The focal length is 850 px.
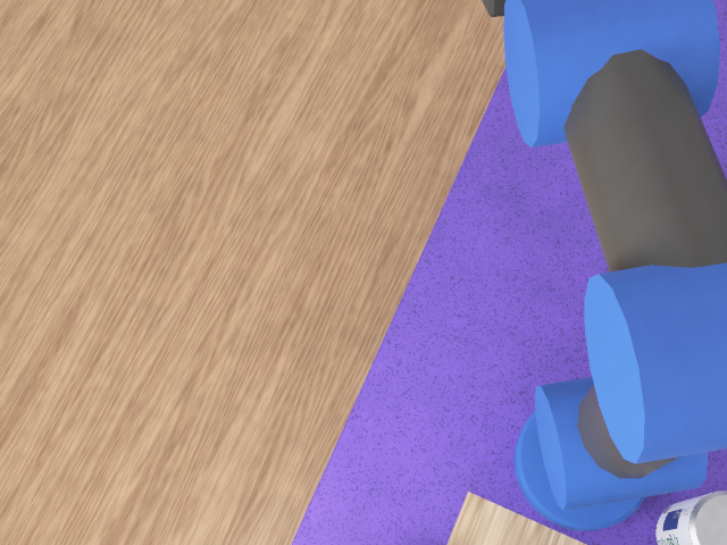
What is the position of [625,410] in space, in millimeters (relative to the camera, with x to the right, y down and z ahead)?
(134, 71, 433)

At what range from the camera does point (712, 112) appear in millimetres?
977

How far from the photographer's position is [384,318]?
1695 millimetres

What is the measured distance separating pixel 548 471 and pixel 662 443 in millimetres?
319

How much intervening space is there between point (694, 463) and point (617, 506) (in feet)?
0.605

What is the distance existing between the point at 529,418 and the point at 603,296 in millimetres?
428

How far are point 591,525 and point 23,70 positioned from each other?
1.673 meters

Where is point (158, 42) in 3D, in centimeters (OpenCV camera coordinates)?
(-46.8, -52.6, 195.5)

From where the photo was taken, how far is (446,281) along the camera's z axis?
0.932 meters

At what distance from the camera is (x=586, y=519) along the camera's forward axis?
805 millimetres

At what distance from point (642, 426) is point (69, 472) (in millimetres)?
1448

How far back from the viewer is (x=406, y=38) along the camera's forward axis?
75.25 inches

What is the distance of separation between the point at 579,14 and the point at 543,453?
1.256ft

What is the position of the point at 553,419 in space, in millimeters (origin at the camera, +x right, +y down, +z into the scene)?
(146, 113, 648)

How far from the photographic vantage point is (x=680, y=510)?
29.99 inches

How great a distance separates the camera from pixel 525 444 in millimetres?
833

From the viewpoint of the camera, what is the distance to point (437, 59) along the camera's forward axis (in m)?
1.887

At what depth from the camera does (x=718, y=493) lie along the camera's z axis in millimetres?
723
